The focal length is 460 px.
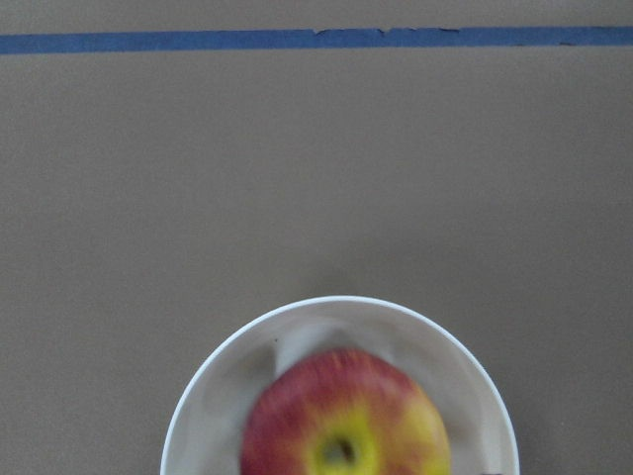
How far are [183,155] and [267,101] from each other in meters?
0.047

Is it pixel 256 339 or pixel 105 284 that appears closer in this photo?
pixel 256 339

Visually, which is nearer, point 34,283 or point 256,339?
point 256,339

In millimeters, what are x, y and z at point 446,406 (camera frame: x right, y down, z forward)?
(53, 68, 188)

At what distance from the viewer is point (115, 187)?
8.31 inches

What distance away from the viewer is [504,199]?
211 mm

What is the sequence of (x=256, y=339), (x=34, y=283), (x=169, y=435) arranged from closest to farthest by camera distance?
(x=169, y=435)
(x=256, y=339)
(x=34, y=283)

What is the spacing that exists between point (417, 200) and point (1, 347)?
0.198 metres

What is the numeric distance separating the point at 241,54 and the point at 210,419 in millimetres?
163

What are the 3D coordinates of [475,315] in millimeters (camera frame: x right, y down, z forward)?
(71, 33, 205)

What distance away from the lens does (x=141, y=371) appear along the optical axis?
20.3 cm

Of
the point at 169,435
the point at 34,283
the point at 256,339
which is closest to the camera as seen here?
the point at 169,435

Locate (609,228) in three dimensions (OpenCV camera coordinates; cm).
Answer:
(13.4, -0.6, 21.0)

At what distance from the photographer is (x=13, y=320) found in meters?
0.205

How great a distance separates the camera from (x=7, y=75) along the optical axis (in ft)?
0.710

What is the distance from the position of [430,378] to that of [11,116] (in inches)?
8.80

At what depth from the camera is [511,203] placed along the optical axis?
0.692 ft

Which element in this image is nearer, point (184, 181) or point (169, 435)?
point (169, 435)

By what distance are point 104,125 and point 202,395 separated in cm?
13.1

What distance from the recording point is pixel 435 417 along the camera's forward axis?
177mm

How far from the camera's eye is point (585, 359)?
8.01 inches

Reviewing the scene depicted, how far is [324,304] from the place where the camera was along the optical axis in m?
0.186

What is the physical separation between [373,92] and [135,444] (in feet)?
0.627
